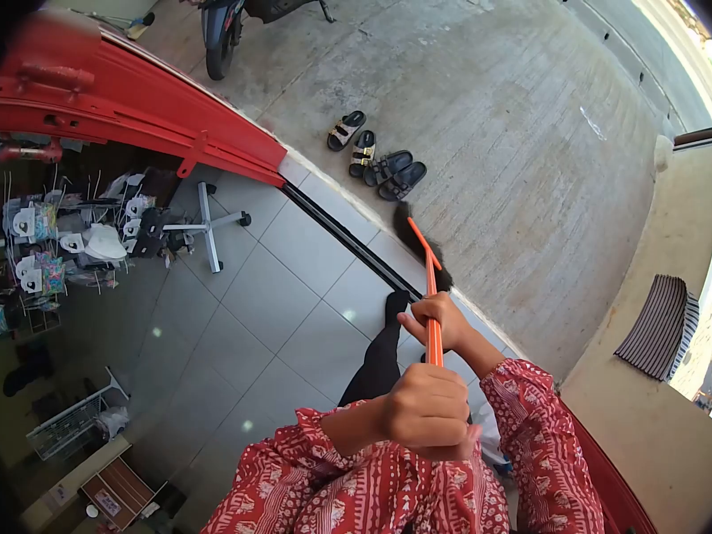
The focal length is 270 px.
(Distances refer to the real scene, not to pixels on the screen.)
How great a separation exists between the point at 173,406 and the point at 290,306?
142.2 cm

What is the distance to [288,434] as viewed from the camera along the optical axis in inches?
11.45

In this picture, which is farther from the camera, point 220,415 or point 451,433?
point 220,415

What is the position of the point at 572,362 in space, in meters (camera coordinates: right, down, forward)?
(1.195, 0.517, 1.090)

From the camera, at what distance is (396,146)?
1.17m

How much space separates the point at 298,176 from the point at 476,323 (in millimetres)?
1001

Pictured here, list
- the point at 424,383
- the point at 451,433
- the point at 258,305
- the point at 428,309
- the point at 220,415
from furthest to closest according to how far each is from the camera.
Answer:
the point at 220,415 → the point at 258,305 → the point at 428,309 → the point at 424,383 → the point at 451,433

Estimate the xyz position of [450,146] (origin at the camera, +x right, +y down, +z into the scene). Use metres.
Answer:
(0.437, -0.569, 1.143)

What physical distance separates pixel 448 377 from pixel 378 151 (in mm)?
1130

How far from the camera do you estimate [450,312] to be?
35.4cm

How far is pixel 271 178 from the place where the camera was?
42.41 inches

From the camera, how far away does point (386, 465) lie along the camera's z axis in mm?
228

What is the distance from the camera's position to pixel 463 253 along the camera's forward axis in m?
1.16

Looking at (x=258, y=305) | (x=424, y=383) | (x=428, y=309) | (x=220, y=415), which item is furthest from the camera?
(x=220, y=415)

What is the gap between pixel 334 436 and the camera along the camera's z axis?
271mm

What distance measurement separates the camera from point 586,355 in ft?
3.46

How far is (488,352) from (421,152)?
1063mm

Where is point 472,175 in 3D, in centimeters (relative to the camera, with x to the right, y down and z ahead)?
(53.8, -43.1, 113.9)

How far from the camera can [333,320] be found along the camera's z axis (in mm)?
1185

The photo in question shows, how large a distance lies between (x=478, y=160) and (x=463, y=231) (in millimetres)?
357

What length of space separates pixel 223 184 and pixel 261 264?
0.45 m

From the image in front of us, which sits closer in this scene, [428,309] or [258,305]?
[428,309]

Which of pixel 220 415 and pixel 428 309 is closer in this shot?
pixel 428 309
